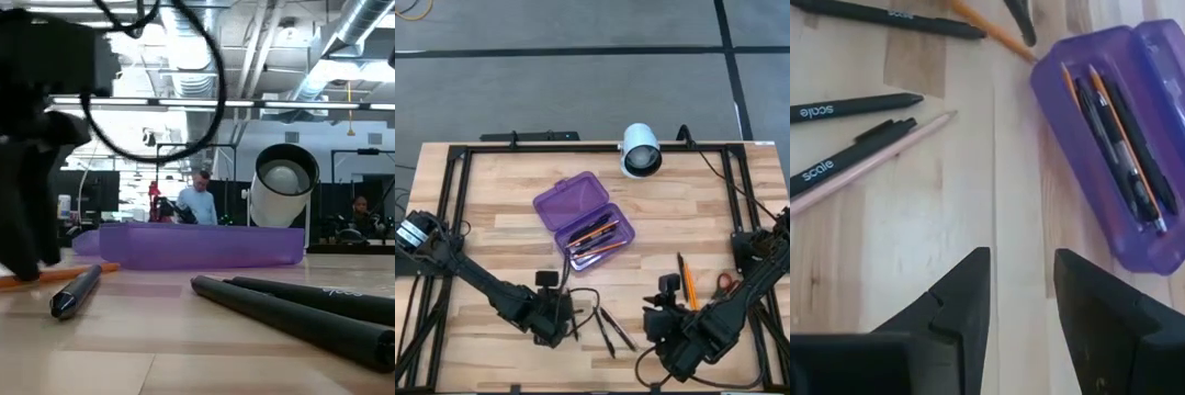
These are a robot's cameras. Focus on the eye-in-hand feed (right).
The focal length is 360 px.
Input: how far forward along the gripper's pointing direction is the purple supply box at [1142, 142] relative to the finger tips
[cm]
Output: about 26.8 centimeters
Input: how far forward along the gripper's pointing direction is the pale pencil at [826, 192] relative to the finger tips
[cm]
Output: about 9.9 centimeters
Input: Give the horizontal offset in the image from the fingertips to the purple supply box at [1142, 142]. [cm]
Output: right by 14.7 centimeters
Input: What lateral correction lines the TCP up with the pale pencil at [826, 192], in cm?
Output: left by 10.7 centimeters
